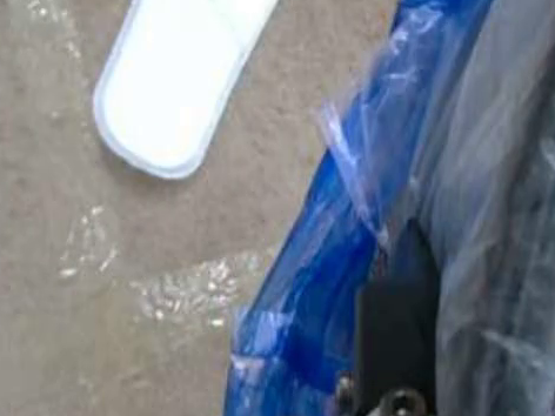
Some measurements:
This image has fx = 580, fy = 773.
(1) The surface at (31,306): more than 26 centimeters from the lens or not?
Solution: Yes.
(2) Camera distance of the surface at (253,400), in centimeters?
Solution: Around 15.7 centimeters.
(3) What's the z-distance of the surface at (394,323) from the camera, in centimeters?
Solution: Around 11.5 centimeters.
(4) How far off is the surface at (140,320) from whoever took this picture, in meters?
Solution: Around 0.426 meters.
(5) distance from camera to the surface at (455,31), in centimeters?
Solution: Around 14.1 centimeters.
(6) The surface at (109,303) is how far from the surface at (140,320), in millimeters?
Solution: Around 22 millimeters.
